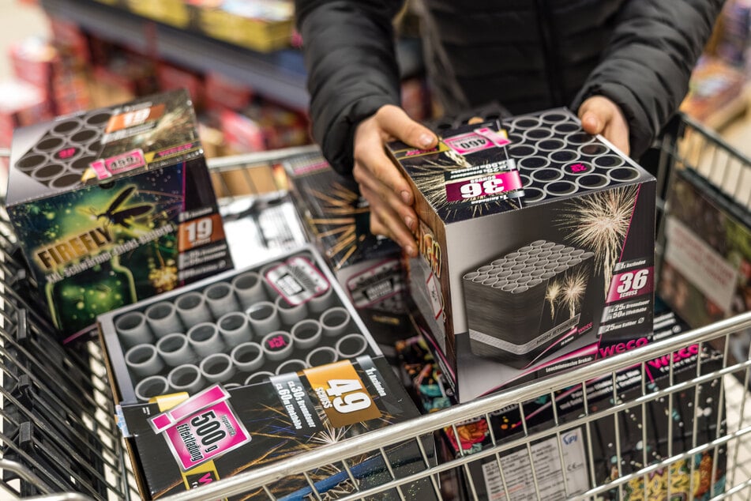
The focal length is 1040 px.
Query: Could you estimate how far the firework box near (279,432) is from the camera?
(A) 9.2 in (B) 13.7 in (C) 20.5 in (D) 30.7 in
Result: (D)
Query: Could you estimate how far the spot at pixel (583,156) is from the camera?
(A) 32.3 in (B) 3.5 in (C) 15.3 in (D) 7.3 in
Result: (A)
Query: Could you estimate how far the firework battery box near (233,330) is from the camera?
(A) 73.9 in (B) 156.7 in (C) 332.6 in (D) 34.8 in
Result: (D)
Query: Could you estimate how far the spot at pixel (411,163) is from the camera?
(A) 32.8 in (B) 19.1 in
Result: (A)
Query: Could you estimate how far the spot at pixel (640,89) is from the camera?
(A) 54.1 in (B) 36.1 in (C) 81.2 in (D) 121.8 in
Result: (B)
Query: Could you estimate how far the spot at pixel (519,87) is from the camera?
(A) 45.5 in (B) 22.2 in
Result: (A)
